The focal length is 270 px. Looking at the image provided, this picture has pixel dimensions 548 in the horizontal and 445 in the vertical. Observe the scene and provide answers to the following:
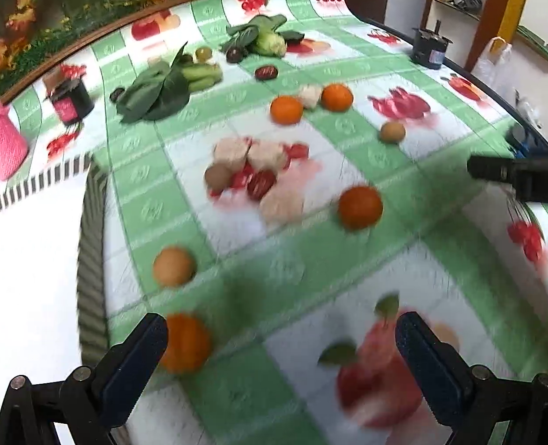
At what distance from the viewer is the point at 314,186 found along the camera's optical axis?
8.38 inches

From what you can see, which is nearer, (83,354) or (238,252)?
(83,354)

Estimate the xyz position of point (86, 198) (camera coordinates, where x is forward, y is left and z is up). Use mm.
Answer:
(180, 150, 21)

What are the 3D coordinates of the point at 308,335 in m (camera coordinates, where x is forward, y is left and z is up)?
(0.153, -0.021, -0.068)

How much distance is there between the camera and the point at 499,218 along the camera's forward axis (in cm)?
19.0

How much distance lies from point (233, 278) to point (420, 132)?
9.47 inches

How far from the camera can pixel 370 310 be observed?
159 millimetres

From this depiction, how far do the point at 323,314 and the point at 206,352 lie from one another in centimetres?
7.4

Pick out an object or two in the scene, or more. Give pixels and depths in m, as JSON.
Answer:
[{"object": "tan round fruit", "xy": [174, 266], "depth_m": 0.159}, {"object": "smooth round orange", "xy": [186, 343], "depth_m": 0.128}, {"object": "glossy green-and-white checked cloth", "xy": [250, 387], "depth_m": 0.136}]

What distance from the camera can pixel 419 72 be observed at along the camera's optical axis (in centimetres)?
33.5

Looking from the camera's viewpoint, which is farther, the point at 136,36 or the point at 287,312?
the point at 136,36

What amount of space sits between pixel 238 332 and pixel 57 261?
0.171 meters

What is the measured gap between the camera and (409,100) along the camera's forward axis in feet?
0.934

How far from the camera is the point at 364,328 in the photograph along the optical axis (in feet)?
0.499

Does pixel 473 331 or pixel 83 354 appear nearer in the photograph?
pixel 83 354

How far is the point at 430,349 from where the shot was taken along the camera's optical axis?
7.3cm

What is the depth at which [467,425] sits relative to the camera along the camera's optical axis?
0.038 meters

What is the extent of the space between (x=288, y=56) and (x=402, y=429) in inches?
17.27
